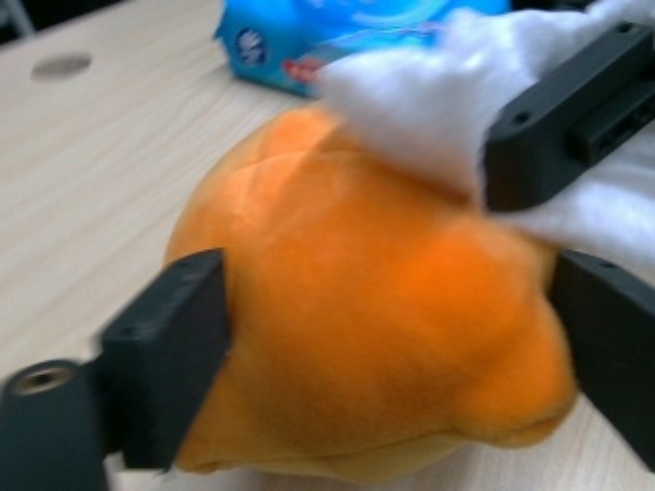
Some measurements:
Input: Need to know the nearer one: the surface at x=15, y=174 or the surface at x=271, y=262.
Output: surface at x=271, y=262
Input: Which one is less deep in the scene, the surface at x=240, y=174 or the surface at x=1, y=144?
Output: surface at x=240, y=174
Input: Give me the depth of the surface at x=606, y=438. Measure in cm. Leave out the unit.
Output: 16
